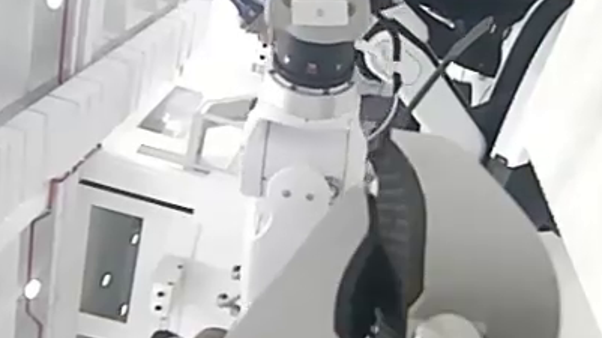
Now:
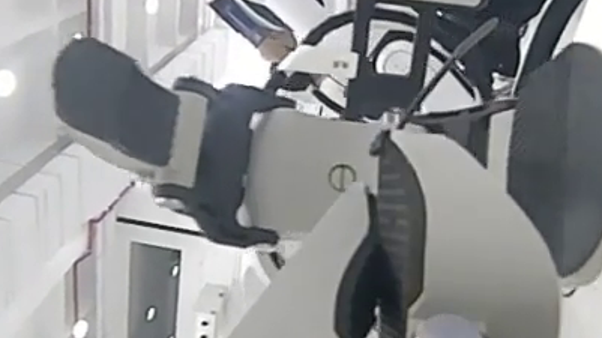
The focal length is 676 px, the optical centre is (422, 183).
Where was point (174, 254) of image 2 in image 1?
[136, 222]
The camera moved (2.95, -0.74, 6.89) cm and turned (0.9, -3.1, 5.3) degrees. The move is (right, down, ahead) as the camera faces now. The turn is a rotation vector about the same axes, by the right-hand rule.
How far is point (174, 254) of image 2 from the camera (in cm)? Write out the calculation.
Same point in image 1: (136, 222)
Lens distortion: small
With the camera's turn undone = (136, 222) rotated by (-0.9, 3.1, -5.3) degrees = (183, 256)
Parallax in x = 183 - 174 = 9 px, too small to triangulate
Depth by eye ≈ 541.2 cm
